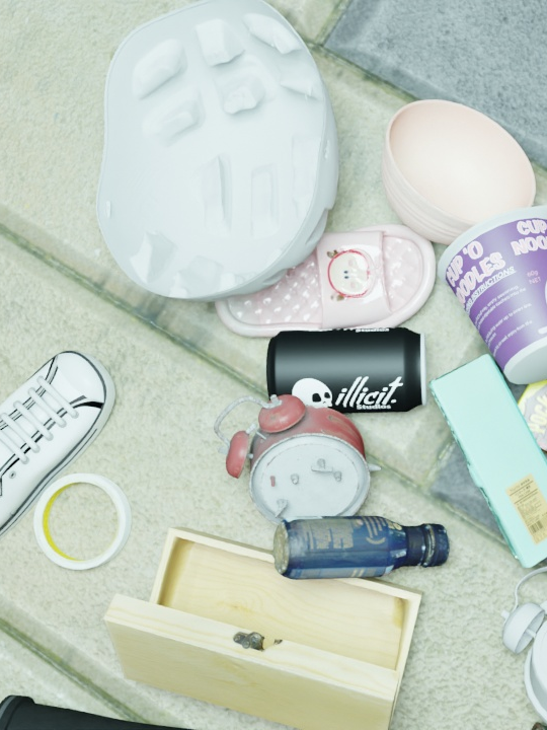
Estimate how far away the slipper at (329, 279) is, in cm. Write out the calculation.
Edges: (217, 301), (435, 283)
Physical size parallel to the image plane: about 21.3 cm
Apparent size = sqrt((435 - 217)^2 + (301 - 283)^2) = 219 px
Focal length: about 930 px
Distance from the camera = focal length * physical size / apparent size = 930 * 21.3 / 219 = 90.5 cm
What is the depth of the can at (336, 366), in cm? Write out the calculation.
Edges: (266, 373), (425, 370)
Physical size parallel to the image plane: about 15.0 cm
Apparent size = sqrt((425 - 266)^2 + (373 - 370)^2) = 159 px
Distance from the camera = focal length * physical size / apparent size = 930 * 15.0 / 159 = 87.7 cm
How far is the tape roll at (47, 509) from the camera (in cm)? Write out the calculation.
Edges: (33, 523), (131, 523)
Physical size parallel to the image plane: about 9.7 cm
Apparent size = 131 - 33 = 98 px
Distance from the camera = focal length * physical size / apparent size = 930 * 9.7 / 98 = 92.1 cm
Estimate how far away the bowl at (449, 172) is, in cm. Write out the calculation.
Edges: (381, 173), (534, 173)
Physical size parallel to the image plane: about 14.5 cm
Apparent size = 534 - 381 = 153 px
Distance from the camera = focal length * physical size / apparent size = 930 * 14.5 / 153 = 88.1 cm
